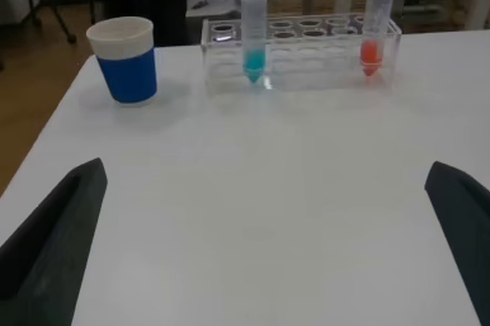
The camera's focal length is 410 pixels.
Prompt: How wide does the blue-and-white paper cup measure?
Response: 6.5 cm

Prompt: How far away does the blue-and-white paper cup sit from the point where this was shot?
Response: 49.2 cm

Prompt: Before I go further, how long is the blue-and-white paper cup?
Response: 10.3 cm

